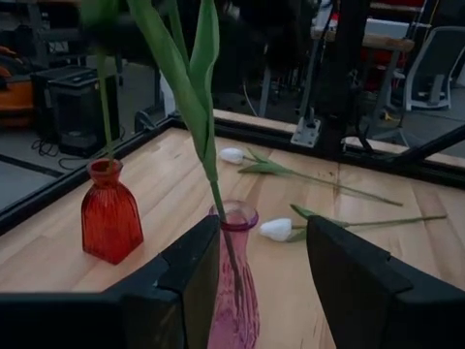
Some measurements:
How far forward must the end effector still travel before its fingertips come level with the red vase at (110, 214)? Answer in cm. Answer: That'd be 20.9 centimetres.
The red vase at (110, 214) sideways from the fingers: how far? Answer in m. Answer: Looks like 0.149 metres to the left.
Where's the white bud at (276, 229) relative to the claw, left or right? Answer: Easy: right.
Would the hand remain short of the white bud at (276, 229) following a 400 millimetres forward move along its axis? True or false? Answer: False.
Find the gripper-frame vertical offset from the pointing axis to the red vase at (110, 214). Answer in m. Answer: In gripper coordinates, the vertical correction needed to align with the red vase at (110, 214) is 0.099 metres down.
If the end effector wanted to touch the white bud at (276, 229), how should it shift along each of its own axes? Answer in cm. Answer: It's 4.1 centimetres to the right, 15.6 centimetres down and 28.0 centimetres forward in the gripper's frame.
